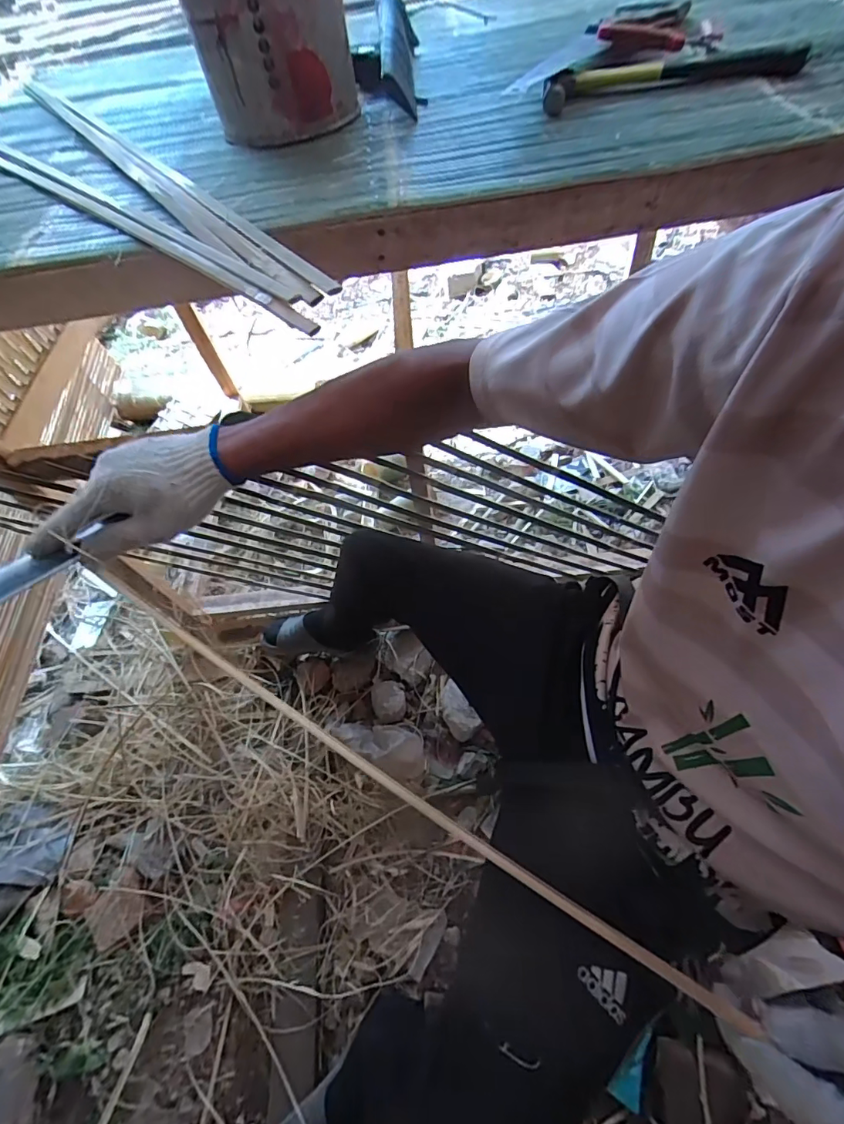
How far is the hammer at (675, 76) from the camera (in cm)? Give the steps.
Opposite edges: (542, 97), (810, 51)
Actual size across the view ~ 30.2 cm
Size in pixels = sqrt((810 - 542)**2 + (97 - 51)**2) = 272 px
Focal length ~ 480 px
Depth = focal length * actual size / size in pixels = 480 * 30.2 / 272 = 53.3 cm
